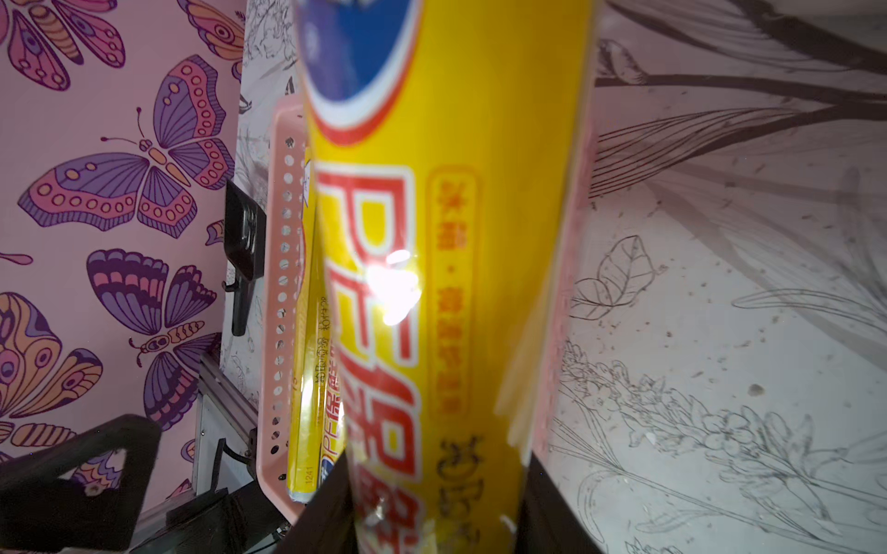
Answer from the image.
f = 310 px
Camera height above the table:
23 cm.
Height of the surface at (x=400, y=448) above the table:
18 cm.
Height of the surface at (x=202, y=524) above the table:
11 cm.
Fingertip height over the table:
15 cm.
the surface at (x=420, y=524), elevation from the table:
18 cm.
